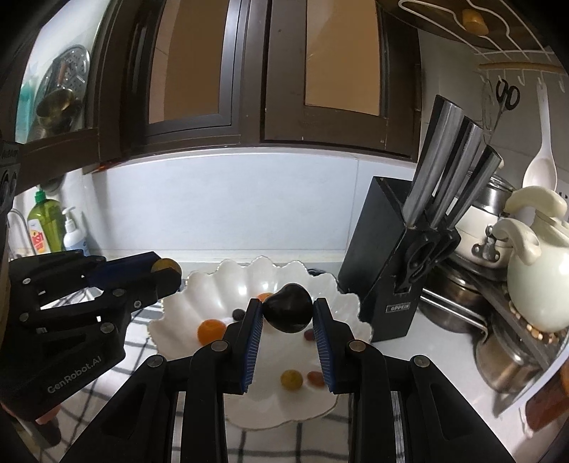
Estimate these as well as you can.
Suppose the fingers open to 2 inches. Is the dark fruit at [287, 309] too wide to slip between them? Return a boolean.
false
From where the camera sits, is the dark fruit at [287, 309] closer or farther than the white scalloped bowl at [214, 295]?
closer
